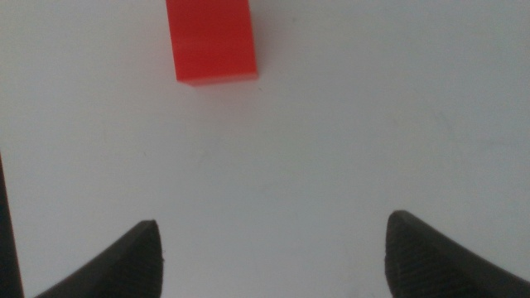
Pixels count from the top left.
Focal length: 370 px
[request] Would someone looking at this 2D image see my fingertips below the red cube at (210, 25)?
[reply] Yes.
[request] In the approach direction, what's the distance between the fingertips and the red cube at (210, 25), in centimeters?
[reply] Something like 14.1 cm.
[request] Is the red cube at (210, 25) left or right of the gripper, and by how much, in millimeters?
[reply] Should be 37 mm left.
